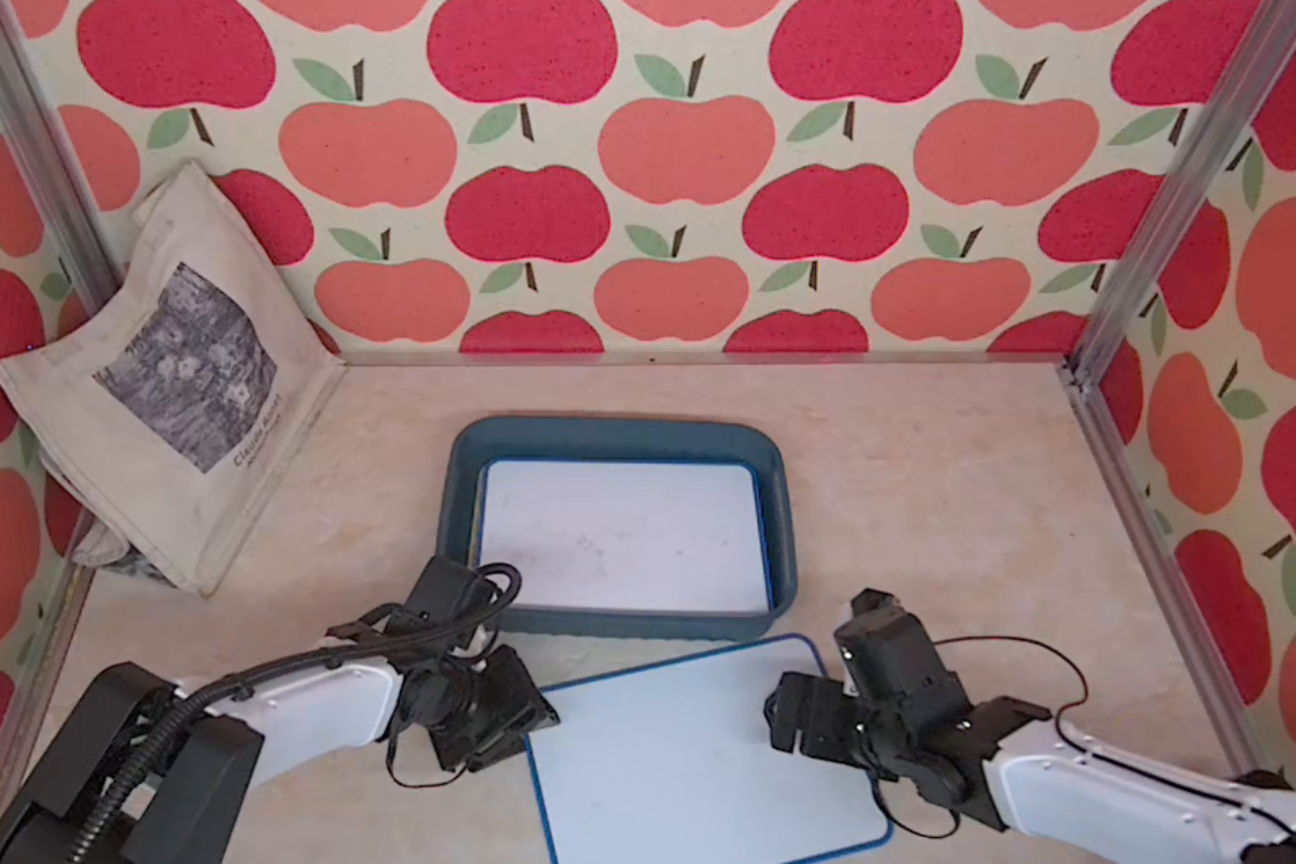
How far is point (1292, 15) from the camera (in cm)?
90.1
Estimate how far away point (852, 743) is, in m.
0.794
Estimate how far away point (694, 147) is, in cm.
105.8
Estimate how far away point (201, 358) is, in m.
1.046
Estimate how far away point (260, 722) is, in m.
0.518
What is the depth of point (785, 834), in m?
0.872
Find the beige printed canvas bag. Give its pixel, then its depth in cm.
(166, 423), 104.1 cm
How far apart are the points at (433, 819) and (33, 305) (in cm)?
68.2
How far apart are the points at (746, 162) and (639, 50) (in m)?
0.177
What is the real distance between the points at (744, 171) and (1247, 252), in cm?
50.6
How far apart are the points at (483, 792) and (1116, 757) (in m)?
0.519
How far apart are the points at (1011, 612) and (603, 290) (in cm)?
57.8
